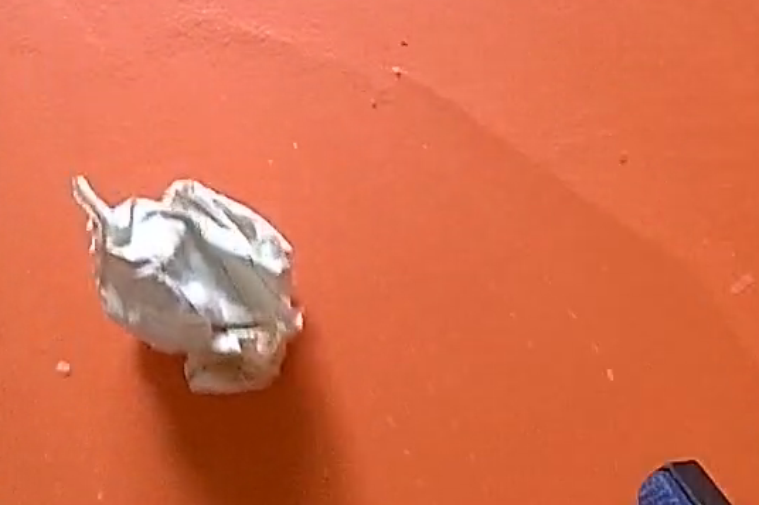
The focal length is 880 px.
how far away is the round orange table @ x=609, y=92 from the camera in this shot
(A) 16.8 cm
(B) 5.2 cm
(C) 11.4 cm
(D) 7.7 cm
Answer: (A)
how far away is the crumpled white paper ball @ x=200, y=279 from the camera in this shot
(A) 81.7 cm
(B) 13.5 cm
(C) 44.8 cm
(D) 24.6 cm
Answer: (B)
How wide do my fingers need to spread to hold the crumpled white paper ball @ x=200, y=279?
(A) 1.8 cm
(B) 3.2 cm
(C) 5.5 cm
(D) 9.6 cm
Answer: (B)
